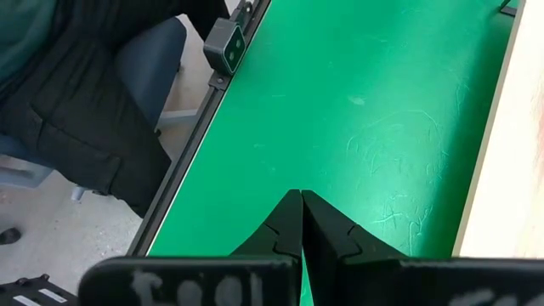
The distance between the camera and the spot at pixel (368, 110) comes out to 327 millimetres.
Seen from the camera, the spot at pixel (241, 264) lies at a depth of 34 millimetres.
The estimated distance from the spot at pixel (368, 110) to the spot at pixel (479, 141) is 129 millimetres.
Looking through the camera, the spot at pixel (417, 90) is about 330 millimetres away.
